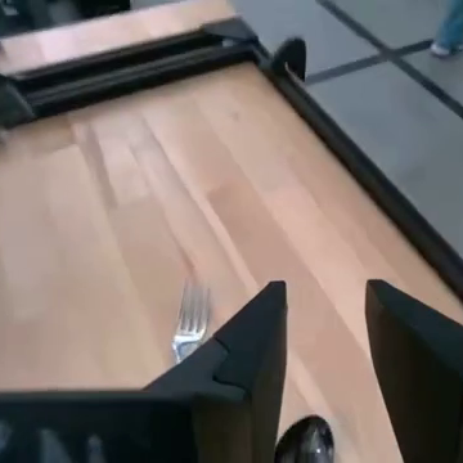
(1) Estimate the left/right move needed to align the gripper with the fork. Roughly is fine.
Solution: Left: 4 inches.
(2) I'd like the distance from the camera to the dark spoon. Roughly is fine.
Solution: 11 inches.
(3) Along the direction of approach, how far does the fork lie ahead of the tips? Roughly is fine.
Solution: 8 inches.
